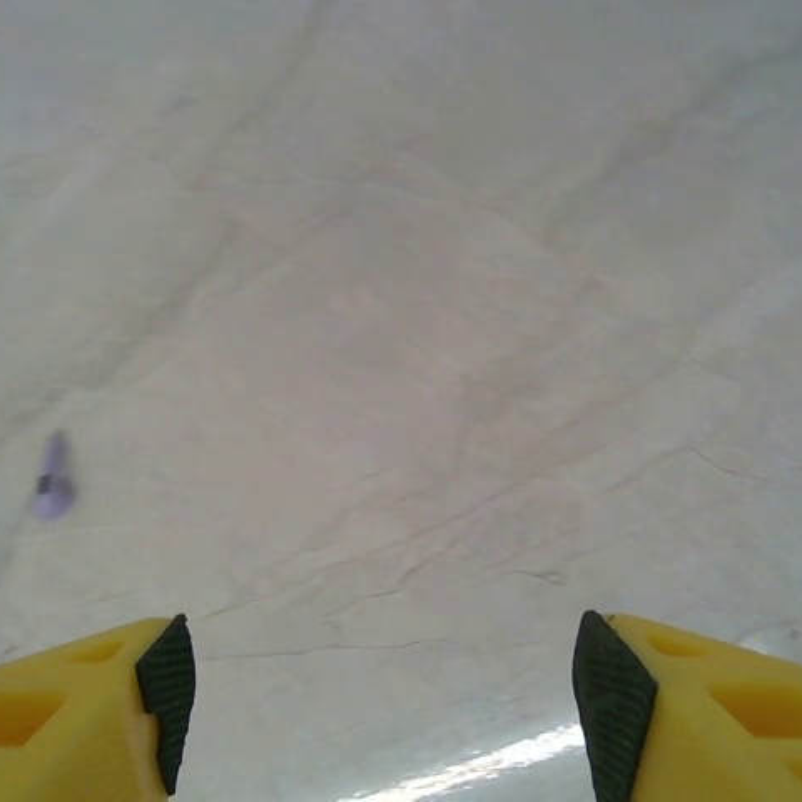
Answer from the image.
> Suppose the lens faces south horizontally: is the purple earbud at (x=52, y=478) more to the west or east of the image centre?
east
> Sliding the purple earbud at (x=52, y=478) straight sideways out of the frame, which way is the shorter trip, right or left?
left
